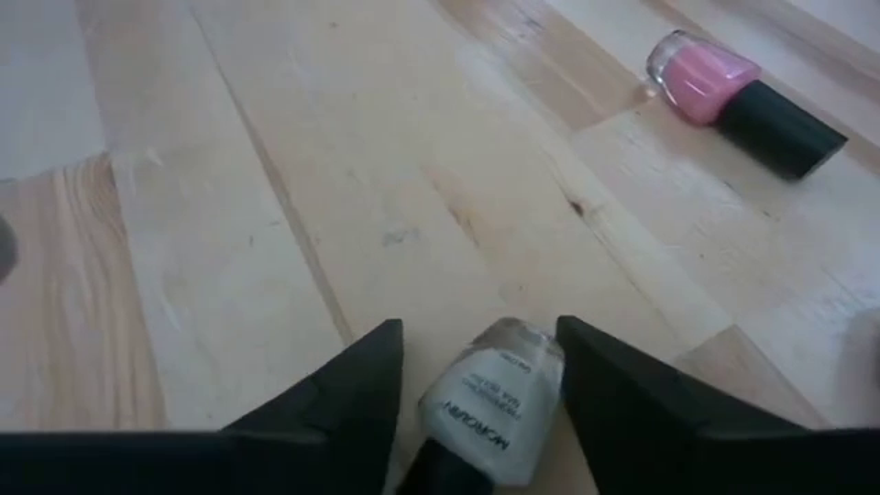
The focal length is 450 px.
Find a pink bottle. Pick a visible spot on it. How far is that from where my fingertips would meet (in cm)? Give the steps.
Where the fingertips would meet: at (484, 329), depth ~ 11.0 cm
Pink bottle: at (719, 96), depth ~ 14.5 cm
Forward = object depth - fingertip depth = 14.5 - 11.0 = 3.5 cm
Right of the fingertips ~ 8.1 cm
Down from the fingertips ~ -7.0 cm
Straight-line distance = sqrt(forward**2 + right**2 + down**2) = sqrt(3.5**2 + 8.1**2 + (-7.0)**2) = 11.3 cm
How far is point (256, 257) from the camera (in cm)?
13.0
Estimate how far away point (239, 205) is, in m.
0.140
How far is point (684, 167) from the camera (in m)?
0.145
